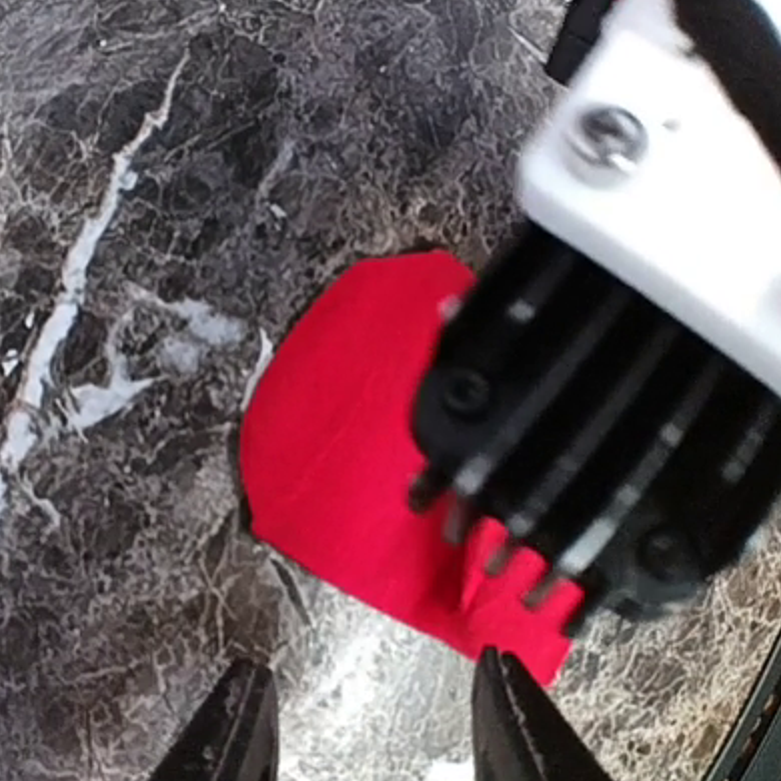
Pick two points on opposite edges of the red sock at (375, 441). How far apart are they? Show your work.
Physical span ≈ 8.3 cm
Opposite edges: (326, 294), (441, 639)
Span in pixels = √((441 − 326)² + (639 − 294)²) = 364 px
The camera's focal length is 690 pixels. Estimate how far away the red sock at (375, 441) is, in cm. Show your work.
Depth = focal length × physical span / span in pixels = 690 × 8.3 / 364 = 15.7 cm
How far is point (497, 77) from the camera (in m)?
0.18
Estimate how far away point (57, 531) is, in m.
0.13
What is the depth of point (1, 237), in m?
0.14
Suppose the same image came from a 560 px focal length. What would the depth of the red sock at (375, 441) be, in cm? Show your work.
Depth = focal length × physical span / span in pixels = 560 × 8.3 / 364 = 12.8 cm
